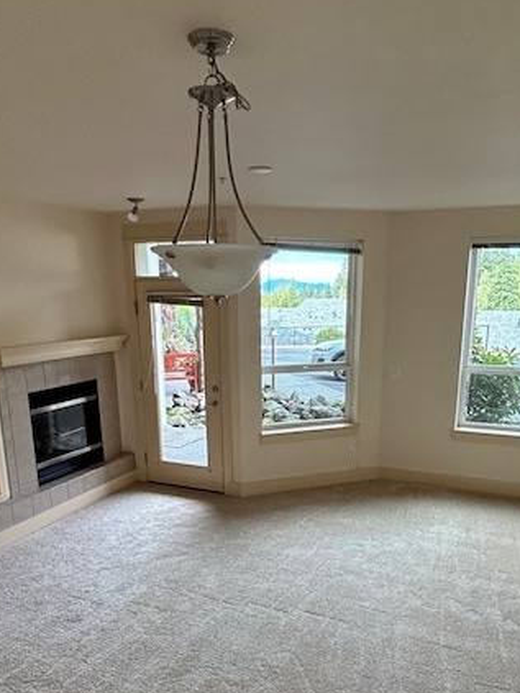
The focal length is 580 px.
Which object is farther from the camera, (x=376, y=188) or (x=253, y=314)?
(x=253, y=314)

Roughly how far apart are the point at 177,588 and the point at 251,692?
1.07 m

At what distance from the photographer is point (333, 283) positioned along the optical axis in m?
5.11

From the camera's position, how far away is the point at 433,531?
413cm

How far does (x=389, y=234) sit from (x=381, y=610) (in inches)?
124

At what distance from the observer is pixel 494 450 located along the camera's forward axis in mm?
4855

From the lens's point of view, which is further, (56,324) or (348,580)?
(56,324)

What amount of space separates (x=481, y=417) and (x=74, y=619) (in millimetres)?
3686

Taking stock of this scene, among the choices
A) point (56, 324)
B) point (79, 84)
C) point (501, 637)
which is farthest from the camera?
point (56, 324)

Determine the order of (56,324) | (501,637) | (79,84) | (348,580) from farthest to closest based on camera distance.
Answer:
(56,324)
(348,580)
(501,637)
(79,84)

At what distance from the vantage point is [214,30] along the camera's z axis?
1610 millimetres

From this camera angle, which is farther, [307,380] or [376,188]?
[307,380]

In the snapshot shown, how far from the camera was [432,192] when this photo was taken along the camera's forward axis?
158 inches

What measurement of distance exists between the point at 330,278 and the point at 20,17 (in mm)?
3728

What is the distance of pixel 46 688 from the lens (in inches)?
96.2

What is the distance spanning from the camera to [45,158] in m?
3.06

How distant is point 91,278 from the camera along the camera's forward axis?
5054 mm

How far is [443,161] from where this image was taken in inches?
120

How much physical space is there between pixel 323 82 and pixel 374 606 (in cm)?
262

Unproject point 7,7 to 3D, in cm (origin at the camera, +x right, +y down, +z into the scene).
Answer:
(-58, -76, 152)

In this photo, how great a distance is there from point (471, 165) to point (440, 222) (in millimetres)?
1832

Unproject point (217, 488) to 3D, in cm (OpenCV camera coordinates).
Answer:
(-38, 131, 506)

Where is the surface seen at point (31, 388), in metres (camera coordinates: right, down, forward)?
(-1.73, 0.36, 4.45)
